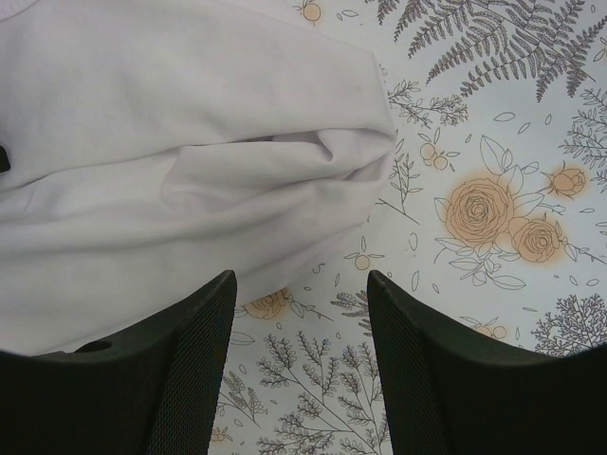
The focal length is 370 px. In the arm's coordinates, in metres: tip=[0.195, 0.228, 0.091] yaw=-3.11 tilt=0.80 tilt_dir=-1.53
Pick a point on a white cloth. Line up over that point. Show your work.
White cloth: at (137, 193)
Where the gripper would land: (303, 258)
Error right in the picture ≈ -0.085 m
Error up in the picture ≈ 0.037 m
Picture right, in the arm's axes = (cos(yaw), sin(yaw)) = (cos(-3.11), sin(-3.11)) = (-1.000, -0.032)
Picture up, in the arm's axes = (-sin(yaw), cos(yaw)) = (0.032, -1.000)
Move = error right × picture right + error up × picture up = -0.085 × (-1.000, -0.032) + 0.037 × (0.032, -1.000) = (0.086, -0.034) m
Target = tip + move = (0.195, 0.228) + (0.086, -0.034) = (0.281, 0.194) m
Distance to move = √(0.086² + (-0.034)²) = 0.092 m
Lined up before the move (within 0.02 m)? 0.092 ≥ 0.02, so no
